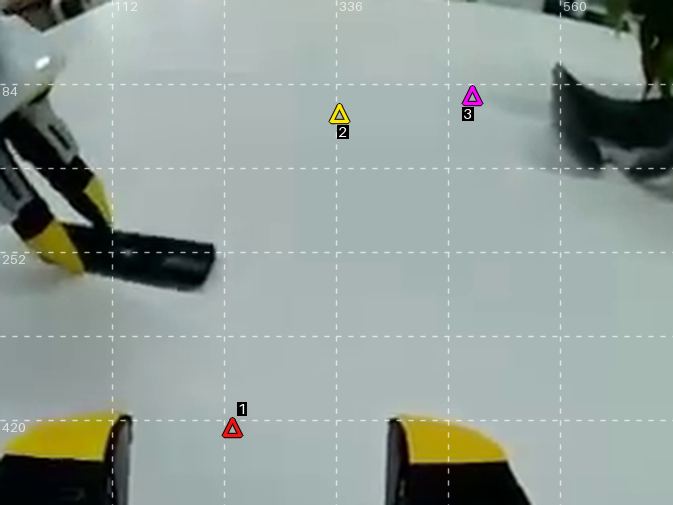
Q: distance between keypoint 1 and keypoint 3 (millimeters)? About 493 millimeters.
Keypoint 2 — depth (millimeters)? 523 millimeters.
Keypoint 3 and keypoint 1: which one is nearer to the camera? Keypoint 1 is the nearer one.
